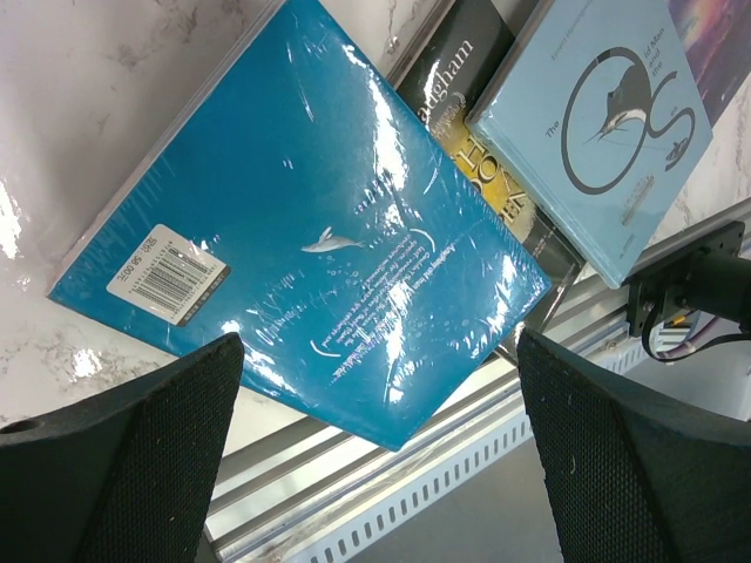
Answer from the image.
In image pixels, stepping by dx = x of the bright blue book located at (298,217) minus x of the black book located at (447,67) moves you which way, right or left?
Left.

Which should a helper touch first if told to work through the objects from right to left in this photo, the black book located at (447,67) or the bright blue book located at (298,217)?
The black book.

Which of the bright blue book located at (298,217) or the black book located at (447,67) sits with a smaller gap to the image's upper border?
The black book.

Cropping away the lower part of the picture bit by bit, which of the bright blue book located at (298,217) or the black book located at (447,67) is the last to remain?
The black book.

